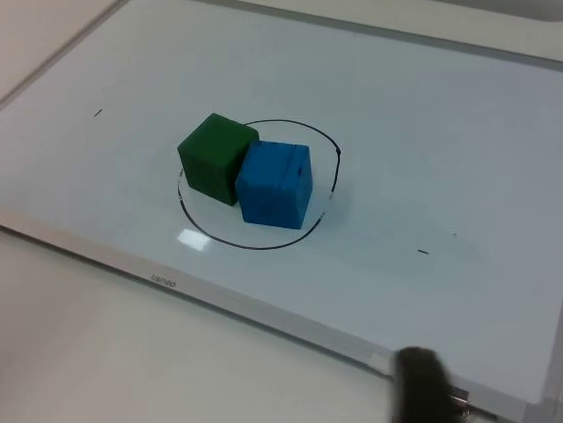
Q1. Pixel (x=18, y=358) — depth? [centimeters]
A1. around 43.7 centimeters

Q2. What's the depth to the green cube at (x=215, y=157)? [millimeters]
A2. around 483 millimeters

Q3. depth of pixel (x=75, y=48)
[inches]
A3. around 27.7 inches

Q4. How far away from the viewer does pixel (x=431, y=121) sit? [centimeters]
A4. around 56.8 centimeters

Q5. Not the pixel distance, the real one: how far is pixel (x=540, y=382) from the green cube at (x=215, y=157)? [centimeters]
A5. around 28.6 centimeters

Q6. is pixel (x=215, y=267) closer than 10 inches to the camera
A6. no

